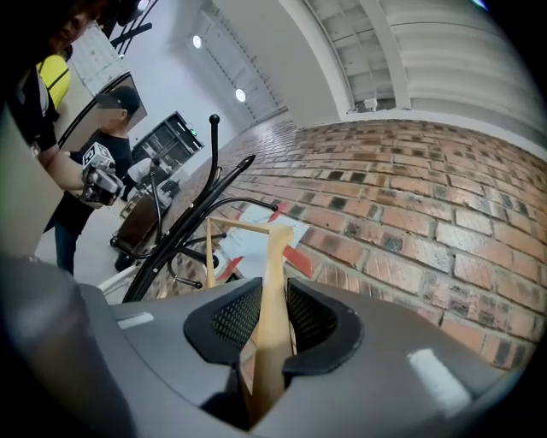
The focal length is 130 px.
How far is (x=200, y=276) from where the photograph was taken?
41.5cm

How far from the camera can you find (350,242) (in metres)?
0.251

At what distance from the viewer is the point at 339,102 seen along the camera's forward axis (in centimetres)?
66.3

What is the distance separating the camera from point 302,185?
463mm

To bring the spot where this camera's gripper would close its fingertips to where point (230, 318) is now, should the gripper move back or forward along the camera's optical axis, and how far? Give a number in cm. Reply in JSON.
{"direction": "back", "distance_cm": 4.2}

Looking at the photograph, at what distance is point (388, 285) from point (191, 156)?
6115 millimetres

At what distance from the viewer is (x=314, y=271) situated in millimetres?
252

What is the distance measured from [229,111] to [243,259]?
21.879 feet

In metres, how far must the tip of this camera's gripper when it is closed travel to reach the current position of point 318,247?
0.206

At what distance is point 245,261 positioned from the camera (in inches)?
14.22

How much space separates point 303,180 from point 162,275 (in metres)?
0.924

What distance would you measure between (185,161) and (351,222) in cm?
603.2

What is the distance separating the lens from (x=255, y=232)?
0.420 meters

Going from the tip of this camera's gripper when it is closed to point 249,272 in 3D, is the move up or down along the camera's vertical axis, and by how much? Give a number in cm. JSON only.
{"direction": "down", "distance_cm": 9.9}

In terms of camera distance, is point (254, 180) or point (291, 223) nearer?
point (291, 223)

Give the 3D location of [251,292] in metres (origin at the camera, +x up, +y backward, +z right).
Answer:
(-0.060, -0.091, -0.018)

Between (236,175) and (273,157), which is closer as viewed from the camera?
(236,175)

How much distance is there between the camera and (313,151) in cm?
59.0

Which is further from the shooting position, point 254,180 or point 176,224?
point 254,180

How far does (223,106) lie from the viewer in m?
4.395

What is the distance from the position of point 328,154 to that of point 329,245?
425 mm

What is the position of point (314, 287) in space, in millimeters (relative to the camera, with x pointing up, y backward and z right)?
(-53, -85, 29)

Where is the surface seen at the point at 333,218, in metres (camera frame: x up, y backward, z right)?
(-0.007, -0.311, 0.147)

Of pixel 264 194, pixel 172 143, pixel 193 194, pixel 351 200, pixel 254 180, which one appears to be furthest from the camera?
pixel 172 143

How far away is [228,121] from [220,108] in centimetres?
68.6

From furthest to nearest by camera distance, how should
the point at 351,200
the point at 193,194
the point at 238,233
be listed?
the point at 193,194 > the point at 238,233 > the point at 351,200

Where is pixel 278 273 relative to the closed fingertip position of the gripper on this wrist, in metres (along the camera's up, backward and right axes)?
(-0.002, -0.012, 0.010)
